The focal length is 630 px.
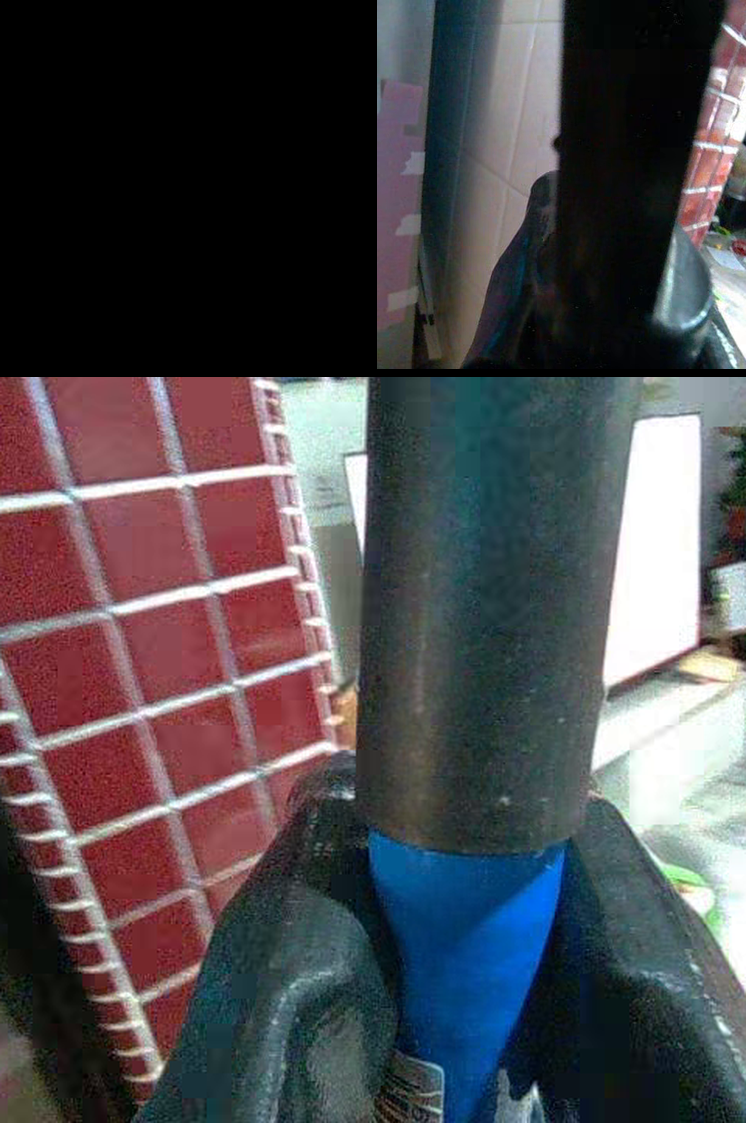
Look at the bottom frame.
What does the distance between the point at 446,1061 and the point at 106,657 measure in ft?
0.869

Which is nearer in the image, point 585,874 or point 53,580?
point 585,874

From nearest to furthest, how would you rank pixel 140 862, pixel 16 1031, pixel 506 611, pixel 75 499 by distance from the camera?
pixel 506 611 < pixel 75 499 < pixel 140 862 < pixel 16 1031

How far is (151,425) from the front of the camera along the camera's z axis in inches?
10.71

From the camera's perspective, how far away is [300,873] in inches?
2.49

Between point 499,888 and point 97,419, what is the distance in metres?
0.282

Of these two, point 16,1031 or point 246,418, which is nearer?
point 246,418

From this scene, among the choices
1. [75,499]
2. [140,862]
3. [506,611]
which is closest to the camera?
[506,611]

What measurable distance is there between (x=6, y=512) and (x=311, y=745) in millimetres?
183

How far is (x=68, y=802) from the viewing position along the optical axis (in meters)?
0.291

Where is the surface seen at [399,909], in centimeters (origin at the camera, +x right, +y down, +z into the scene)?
(0.3, 1.5, 6.1)

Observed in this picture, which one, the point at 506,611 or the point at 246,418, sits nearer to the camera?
the point at 506,611

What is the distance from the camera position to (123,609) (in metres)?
0.285

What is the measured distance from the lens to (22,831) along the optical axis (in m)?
0.284

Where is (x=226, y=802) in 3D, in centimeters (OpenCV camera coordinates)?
(-7.9, 2.8, 33.9)

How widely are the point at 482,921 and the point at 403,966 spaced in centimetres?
1.0

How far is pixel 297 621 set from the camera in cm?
33.8

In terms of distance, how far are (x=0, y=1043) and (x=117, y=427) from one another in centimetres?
63.4

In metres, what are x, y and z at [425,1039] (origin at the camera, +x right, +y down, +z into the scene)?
(0.006, 0.031, 0.066)

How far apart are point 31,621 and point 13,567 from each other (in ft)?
0.074

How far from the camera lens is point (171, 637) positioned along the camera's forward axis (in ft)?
0.987

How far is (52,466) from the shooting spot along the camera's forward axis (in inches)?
10.05

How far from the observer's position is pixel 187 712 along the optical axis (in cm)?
31.4
